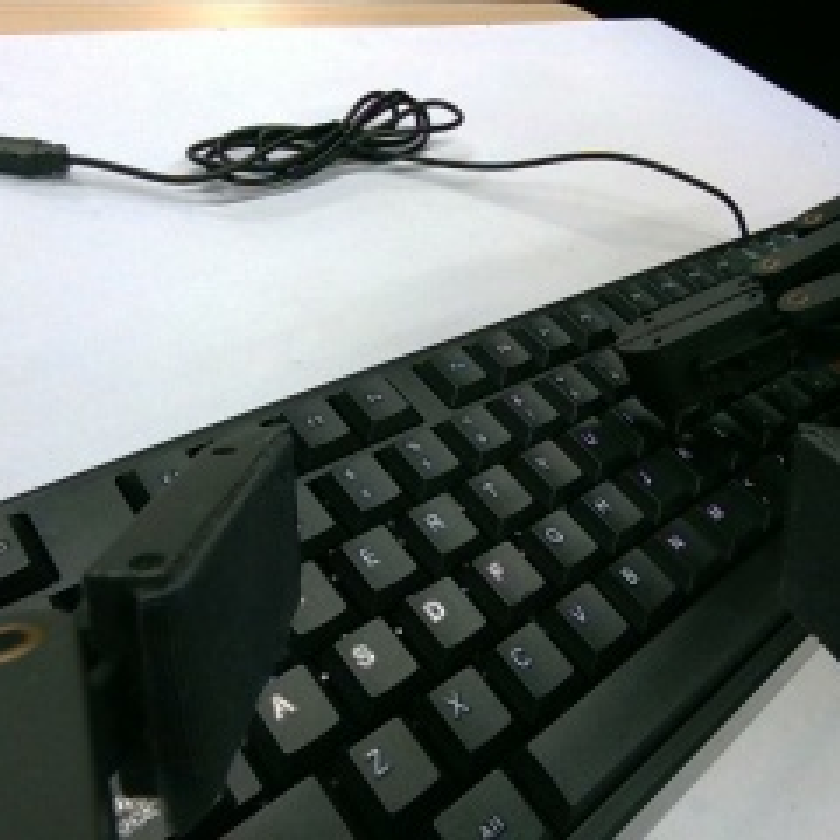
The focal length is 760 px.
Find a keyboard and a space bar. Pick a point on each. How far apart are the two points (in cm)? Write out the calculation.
Keyboard: at (540, 621), depth ≈ 17.7 cm
Space bar: at (621, 722), depth ≈ 16.1 cm
Gap in the image plane ≈ 2.4 cm
Depth gap = 17.7 - 16.1 = 1.6 cm
Straight-line distance = √(gap in the image plane² + depth gap²) = √(2.4² + 1.6²) = 2.9 cm
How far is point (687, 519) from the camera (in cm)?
20.6
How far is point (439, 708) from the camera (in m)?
0.15
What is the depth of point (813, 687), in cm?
19.9
